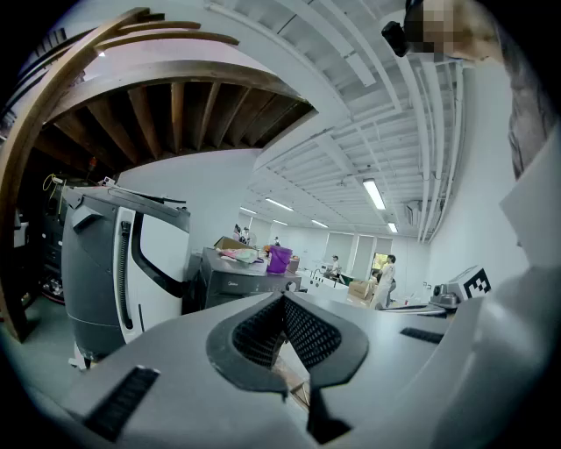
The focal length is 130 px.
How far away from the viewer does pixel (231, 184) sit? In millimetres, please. Approximately 1896 mm
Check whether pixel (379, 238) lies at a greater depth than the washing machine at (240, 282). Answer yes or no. Yes
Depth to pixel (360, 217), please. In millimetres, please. Approximately 3725 mm
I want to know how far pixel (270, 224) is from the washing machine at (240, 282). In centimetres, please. Approximately 452.3 cm
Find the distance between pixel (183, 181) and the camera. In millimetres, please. Approximately 1456 mm
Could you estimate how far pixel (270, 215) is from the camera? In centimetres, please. Approximately 493.9 cm
